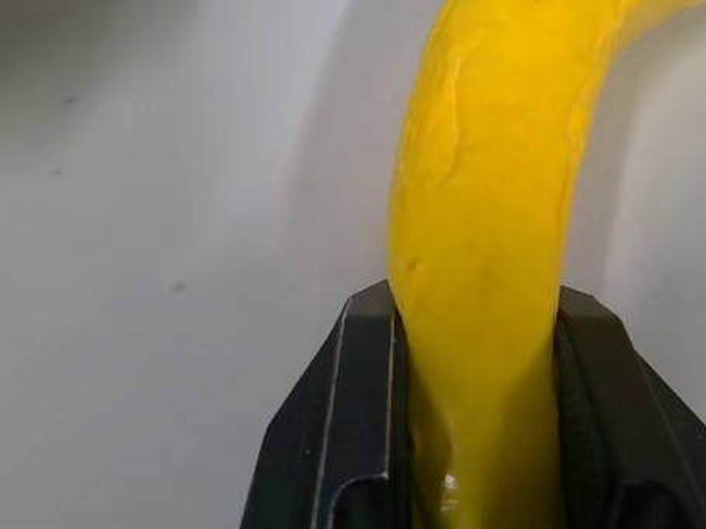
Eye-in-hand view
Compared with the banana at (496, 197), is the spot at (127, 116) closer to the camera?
no
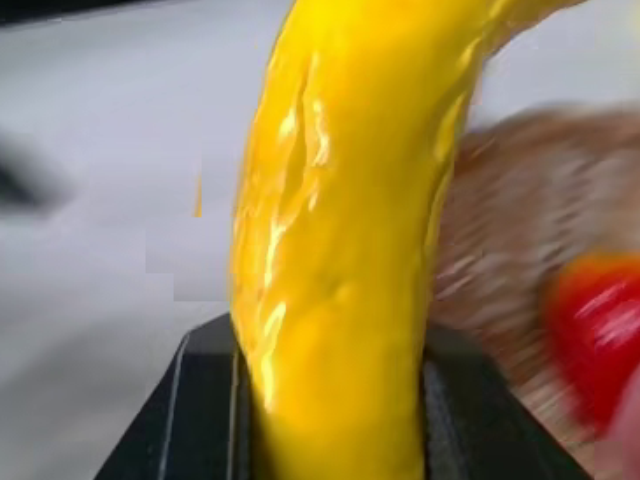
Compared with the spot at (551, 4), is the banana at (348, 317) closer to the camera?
yes
